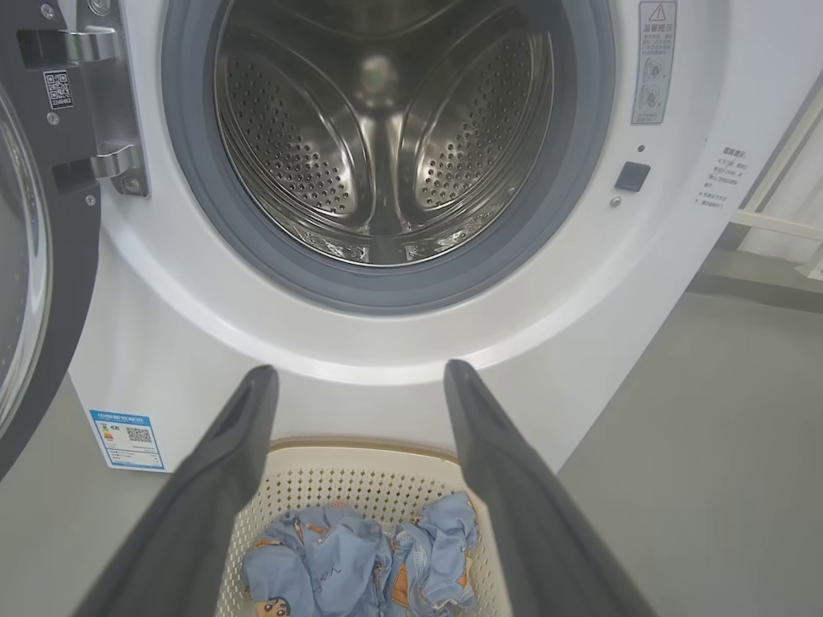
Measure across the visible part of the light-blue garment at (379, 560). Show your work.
Physical size ≈ 22.0 cm
Edges: (243, 573), (465, 553)
Size in the image = √((465 − 243)² + (573 − 553)²) = 223 px
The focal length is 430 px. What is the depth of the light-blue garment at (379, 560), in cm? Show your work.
Depth = focal length × physical size / size in the image = 430 × 22.0 / 223 = 42.4 cm
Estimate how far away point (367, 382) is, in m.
0.437
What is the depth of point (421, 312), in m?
0.406
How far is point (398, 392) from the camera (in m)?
0.445
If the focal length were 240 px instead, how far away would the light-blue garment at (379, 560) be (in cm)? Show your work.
Depth = focal length × physical size / size in the image = 240 × 22.0 / 223 = 23.7 cm
